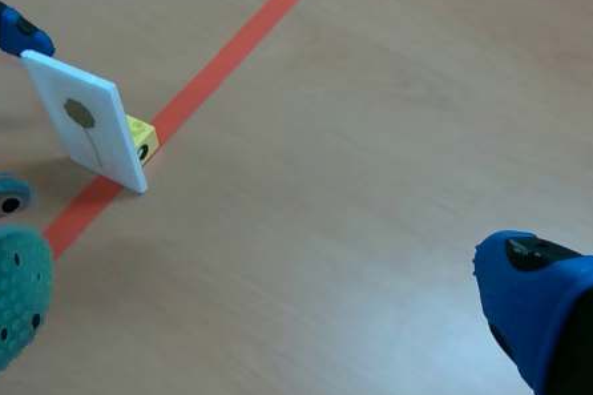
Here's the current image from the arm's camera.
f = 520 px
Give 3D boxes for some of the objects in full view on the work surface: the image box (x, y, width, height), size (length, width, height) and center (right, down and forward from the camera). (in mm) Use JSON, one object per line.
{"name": "white square tile", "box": [21, 51, 127, 142], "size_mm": [56, 14, 87], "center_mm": [-117, -37, 306]}

